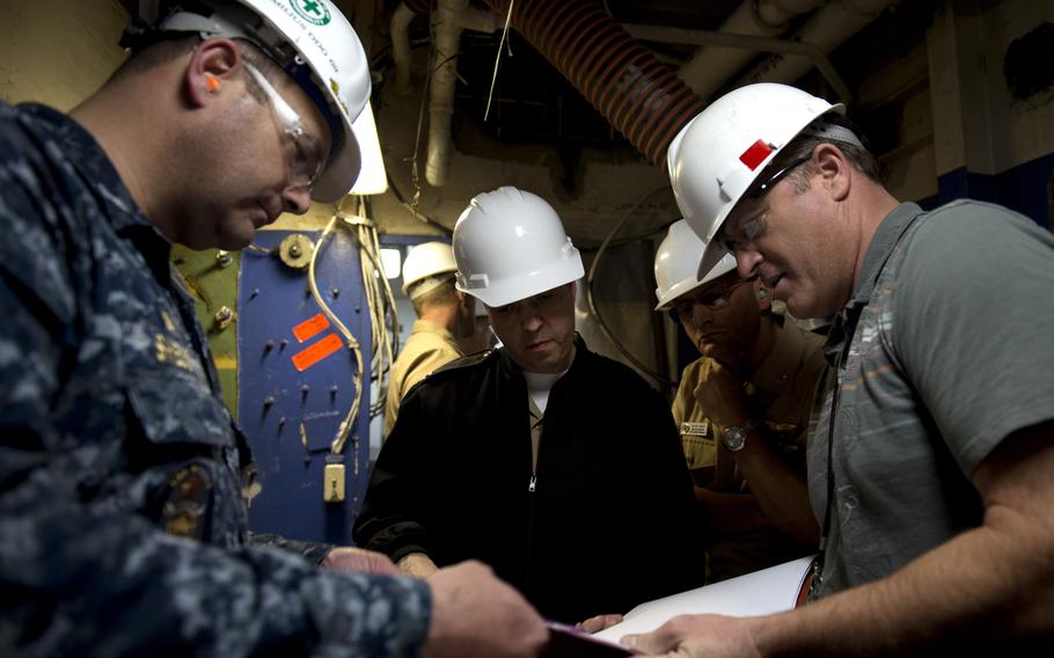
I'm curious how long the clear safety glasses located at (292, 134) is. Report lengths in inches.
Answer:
6.0 in
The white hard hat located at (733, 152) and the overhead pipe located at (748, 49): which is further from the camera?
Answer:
the overhead pipe
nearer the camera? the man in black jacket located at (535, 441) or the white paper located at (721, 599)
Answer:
the white paper
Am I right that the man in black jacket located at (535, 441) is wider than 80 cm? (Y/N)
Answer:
N
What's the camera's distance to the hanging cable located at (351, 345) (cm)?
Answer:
200.5 cm
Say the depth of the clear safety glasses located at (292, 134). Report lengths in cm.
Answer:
78.4 cm
